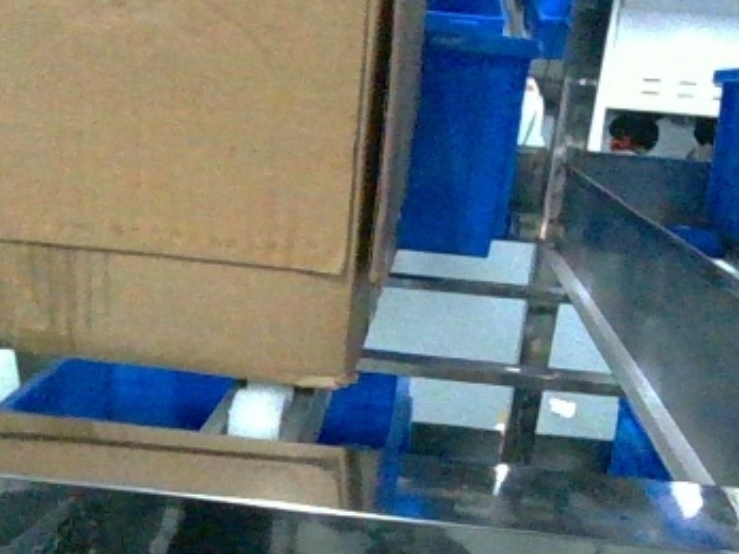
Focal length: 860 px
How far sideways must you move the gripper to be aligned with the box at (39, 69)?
139 mm to the left
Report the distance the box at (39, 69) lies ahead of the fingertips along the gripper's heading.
258 mm
